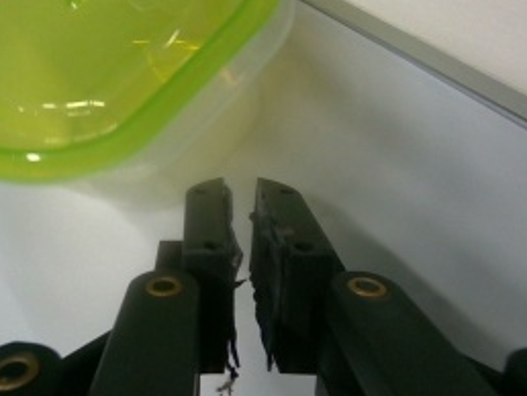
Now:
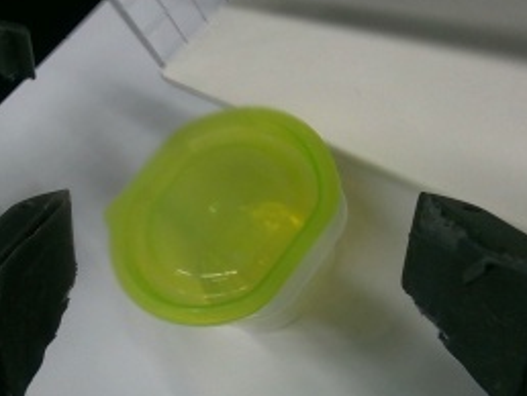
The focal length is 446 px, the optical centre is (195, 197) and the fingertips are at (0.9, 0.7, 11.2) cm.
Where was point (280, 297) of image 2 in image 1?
[159, 145]
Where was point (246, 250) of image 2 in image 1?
[124, 72]
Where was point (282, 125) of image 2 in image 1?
out of view
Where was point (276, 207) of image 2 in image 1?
[178, 5]
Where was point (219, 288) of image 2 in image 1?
[72, 126]
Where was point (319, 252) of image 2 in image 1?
[234, 80]
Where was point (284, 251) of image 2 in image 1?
[176, 72]
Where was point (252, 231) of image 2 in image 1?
[135, 43]
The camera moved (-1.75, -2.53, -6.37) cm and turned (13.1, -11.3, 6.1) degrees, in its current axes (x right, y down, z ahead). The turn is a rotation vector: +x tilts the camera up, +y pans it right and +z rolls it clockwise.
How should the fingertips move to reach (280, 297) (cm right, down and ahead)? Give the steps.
Same point in image 1: (159, 145)
Lens distortion: small
Without the rotation = (159, 145) rotated by (-13.1, 11.3, -6.1) degrees = (248, 247)
Disparity in y = 247 - 297 = -50 px
Pixels from centre = 247 - 197 = 50 px
Depth = (focal length · move down - pixels from centre · move ahead) / disparity = (446 · (-2.53) - 50 · (-6.37)) / (-50) = (-1128.38 - (-318.5)) / (-50) = -809.88 / (-50) = 16.2 cm
Right of the camera = (x - centre x) · depth / focal length = (280 - 195) · 16.2 / 446 = 3.1 cm
Down from the camera = (y - centre y) · depth / focal length = (297 - 197) · 16.2 / 446 = 3.6 cm
From the fingertips = (right, down, depth) - fingertips = (3.1, 3.6, 16.2) - (0.9, 0.7, 11.2) = (2.2, 2.9, 5.0) cm
Would closing now pinch that exact spot? no
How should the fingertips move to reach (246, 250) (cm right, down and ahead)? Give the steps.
Same point in image 1: (124, 72)
Lens distortion: small
Without the rotation = (124, 72) rotated by (-13.1, 11.3, -6.1) degrees = (207, 181)
Disparity in y = 181 - 250 = -69 px
Pixels from centre = 181 - 197 = -16 px
Depth = (focal length · move down - pixels from centre · move ahead) / disparity = (446 · (-2.53) - (-16) · (-6.37)) / (-69) = (-1128.38 - 101.92) / (-69) = -1230.3 / (-69) = 17.8 cm
Right of the camera = (x - centre x) · depth / focal length = (246 - 195) · 17.8 / 446 = 2.0 cm
Down from the camera = (y - centre y) · depth / focal length = (250 - 197) · 17.8 / 446 = 2.1 cm
From the fingertips = (right, down, depth) - fingertips = (2.0, 2.1, 17.8) - (0.9, 0.7, 11.2) = (1.1, 1.4, 6.6) cm
Would closing now pinch that exact spot? no
